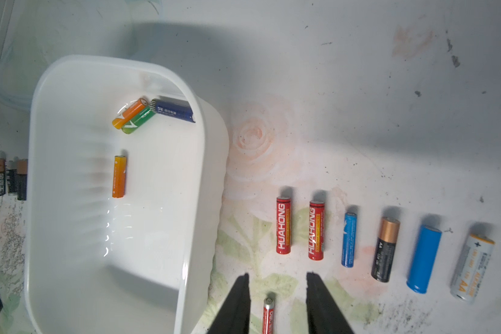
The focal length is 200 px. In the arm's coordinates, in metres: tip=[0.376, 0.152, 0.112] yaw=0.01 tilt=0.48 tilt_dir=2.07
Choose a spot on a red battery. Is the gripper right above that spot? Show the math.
Red battery: at (268, 316)
Going straight down, the gripper lands at: (297, 218)
Gap right in the image ~ -0.026 m
Gap up in the image ~ -0.090 m
Image right, in the arm's axes = (cos(yaw), sin(yaw)) = (cos(0.01), sin(0.01)) = (1.000, 0.010)
Image up, in the arm's axes = (-sin(yaw), cos(yaw)) = (-0.010, 1.000)
Move = gap right * image right + gap up * image up = -0.026 * (1.000, 0.010) + (-0.090) * (-0.010, 1.000) = (-0.025, -0.090) m
Goal = tip + move = (0.376, 0.152) + (-0.025, -0.090) = (0.351, 0.062) m
Length of the move = sqrt((-0.025)**2 + (-0.090)**2) = 0.093 m
Lined up (within 0.02 m)? 0.093 >= 0.02, so no
